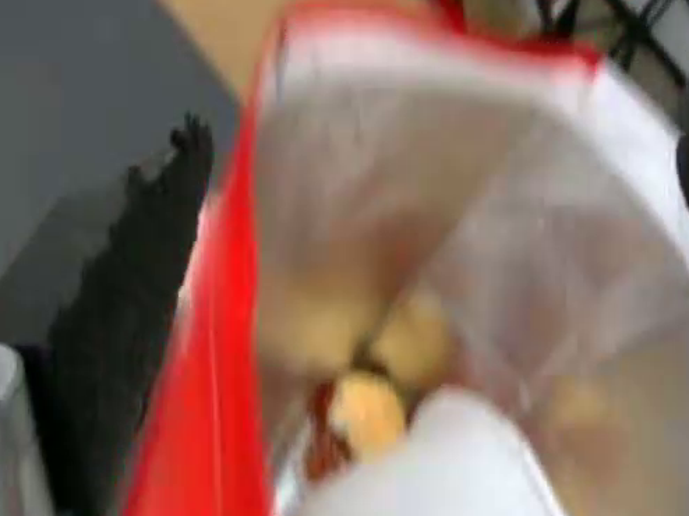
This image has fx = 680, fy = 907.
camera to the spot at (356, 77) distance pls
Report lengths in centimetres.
Its depth is about 25.3cm.
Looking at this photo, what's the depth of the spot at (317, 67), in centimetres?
That's 24.5cm.
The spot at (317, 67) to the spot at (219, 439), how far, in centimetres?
About 10.5cm apart.
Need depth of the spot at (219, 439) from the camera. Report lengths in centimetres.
Around 19.8cm.
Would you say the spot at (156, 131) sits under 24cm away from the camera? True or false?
false
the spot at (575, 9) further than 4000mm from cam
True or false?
false
